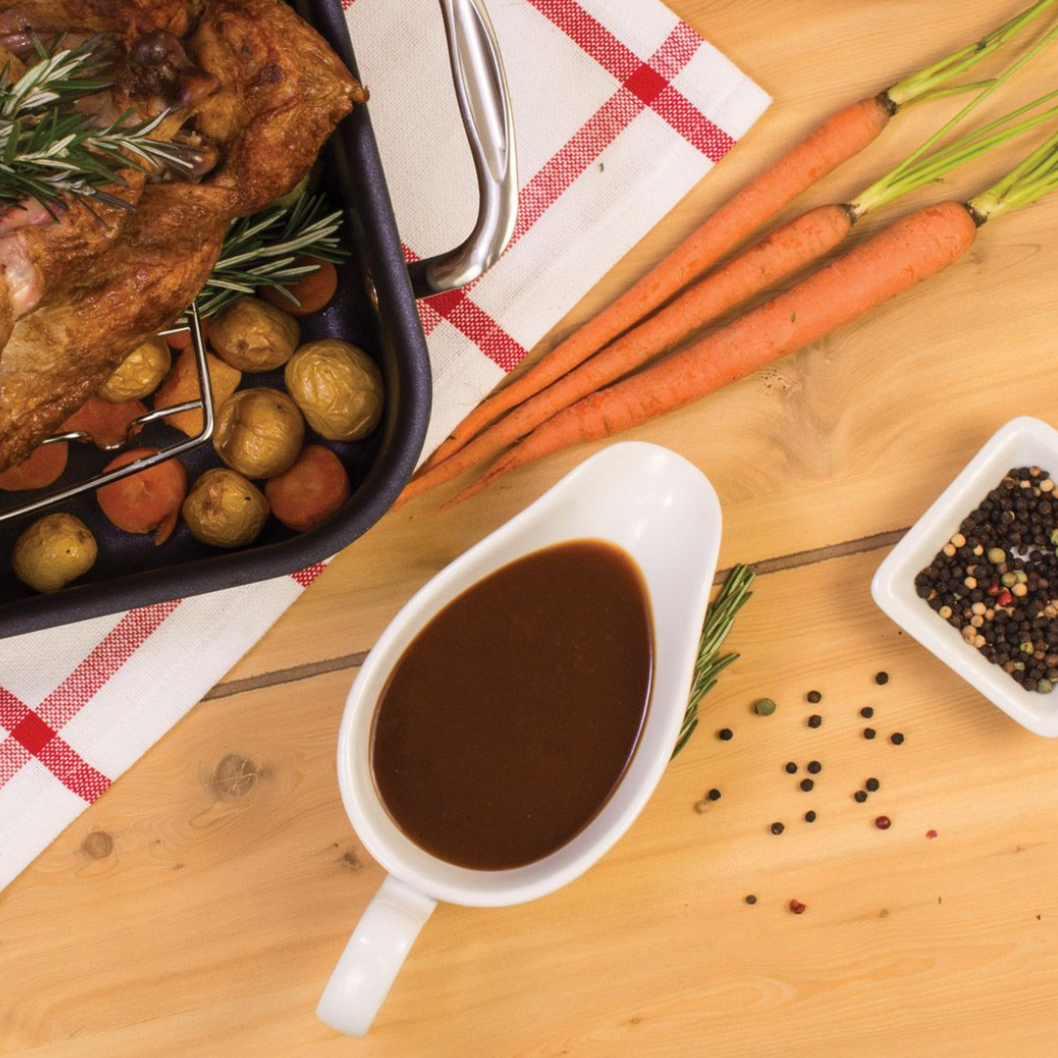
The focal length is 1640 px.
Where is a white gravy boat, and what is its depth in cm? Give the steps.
Pixel: (676, 594)
Opposite edges: (329, 1021), (680, 458)
Size in the image = √((680 − 329)² + (1021 − 458)²) = 663 px
True size ≈ 21.4 cm
Depth = focal length × true size / size in the image = 1640 × 21.4 / 663 = 52.9 cm
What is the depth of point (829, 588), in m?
0.587
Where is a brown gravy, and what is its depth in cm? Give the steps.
Pixel: (517, 708)
Opposite edges: (425, 847), (619, 550)
Size in the image = √((619 − 425)² + (847 − 550)²) = 355 px
True size ≈ 11.7 cm
Depth = focal length × true size / size in the image = 1640 × 11.7 / 355 = 54.1 cm
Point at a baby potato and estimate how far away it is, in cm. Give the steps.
Pixel: (335, 388)
Opposite edges: (303, 345), (368, 433)
Size in the image = √((368 − 303)² + (433 − 345)²) = 109 px
True size ≈ 3.5 cm
Depth = focal length × true size / size in the image = 1640 × 3.5 / 109 = 52.7 cm
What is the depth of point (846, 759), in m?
0.589
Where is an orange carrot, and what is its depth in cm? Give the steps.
Pixel: (759, 333)
Opposite edges: (451, 503), (971, 219)
Size in the image = √((971 − 451)² + (503 − 219)²) = 592 px
True size ≈ 20.8 cm
Depth = focal length × true size / size in the image = 1640 × 20.8 / 592 = 57.6 cm
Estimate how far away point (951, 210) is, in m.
0.571
